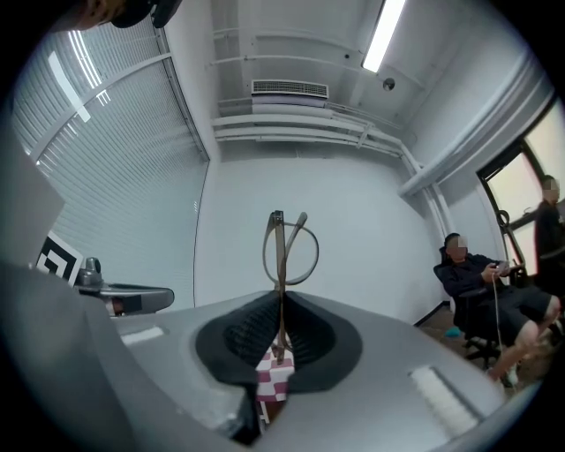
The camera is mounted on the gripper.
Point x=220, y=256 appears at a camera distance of 123 cm.
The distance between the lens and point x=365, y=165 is 182 cm.
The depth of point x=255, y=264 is 123 cm.
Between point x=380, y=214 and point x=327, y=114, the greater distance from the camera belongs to point x=380, y=214.
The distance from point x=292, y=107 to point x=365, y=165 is 141 cm.
